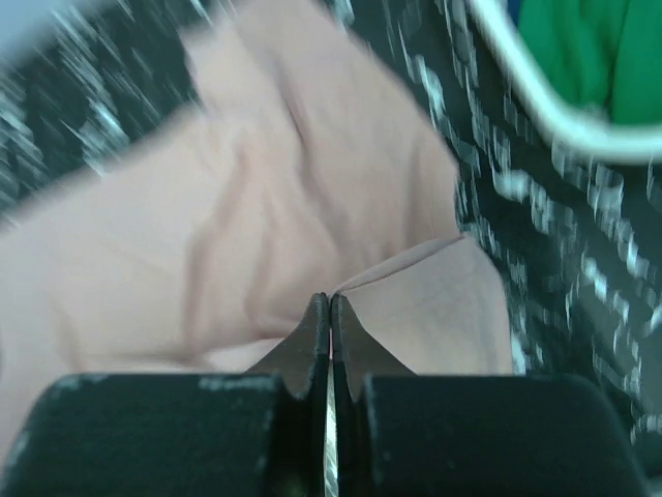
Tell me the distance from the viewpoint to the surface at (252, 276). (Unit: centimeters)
43.2
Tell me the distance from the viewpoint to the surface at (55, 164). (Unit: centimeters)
53.4
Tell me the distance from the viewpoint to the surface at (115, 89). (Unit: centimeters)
52.0
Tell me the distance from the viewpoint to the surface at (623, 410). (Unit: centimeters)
33.1
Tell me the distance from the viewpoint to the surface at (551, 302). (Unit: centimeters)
35.3
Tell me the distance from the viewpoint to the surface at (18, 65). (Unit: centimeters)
57.5
